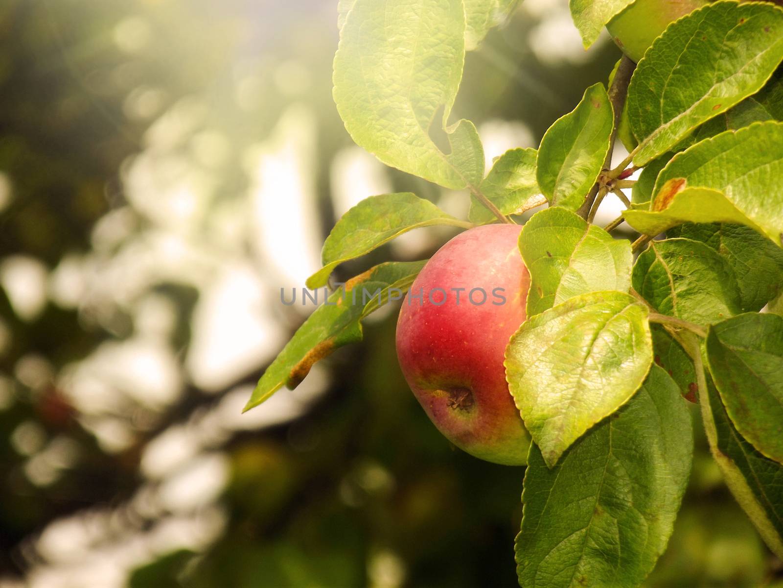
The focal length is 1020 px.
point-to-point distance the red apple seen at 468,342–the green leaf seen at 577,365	6.2 cm
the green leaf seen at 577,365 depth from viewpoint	24.7 cm
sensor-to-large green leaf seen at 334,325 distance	32.3 cm
